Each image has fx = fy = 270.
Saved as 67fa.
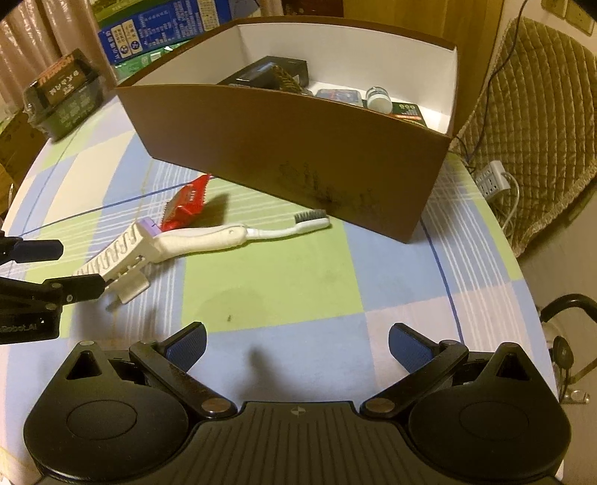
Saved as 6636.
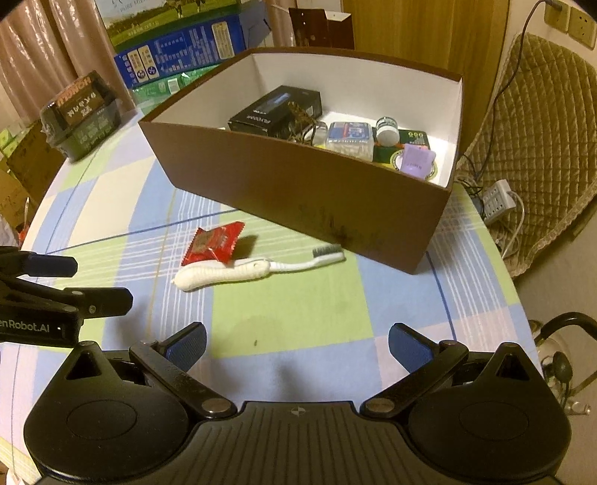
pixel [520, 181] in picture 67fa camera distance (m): 0.521
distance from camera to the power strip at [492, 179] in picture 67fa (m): 0.513
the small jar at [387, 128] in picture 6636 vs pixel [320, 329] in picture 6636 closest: pixel [320, 329] in picture 6636
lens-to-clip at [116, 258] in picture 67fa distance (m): 0.201
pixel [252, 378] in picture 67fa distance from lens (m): 0.186
